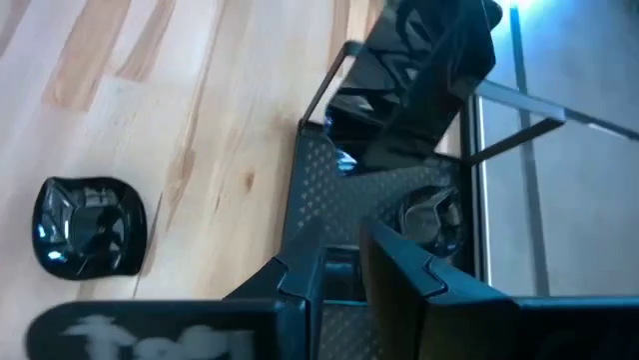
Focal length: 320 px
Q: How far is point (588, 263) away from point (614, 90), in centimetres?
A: 127.7 cm.
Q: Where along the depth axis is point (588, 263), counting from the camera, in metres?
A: 1.610 m.
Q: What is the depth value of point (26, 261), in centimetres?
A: 27.8 cm.
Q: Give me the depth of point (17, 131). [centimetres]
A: 30.3 cm.
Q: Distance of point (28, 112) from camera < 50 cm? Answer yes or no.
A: Yes.
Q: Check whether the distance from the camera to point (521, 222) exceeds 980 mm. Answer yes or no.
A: Yes.
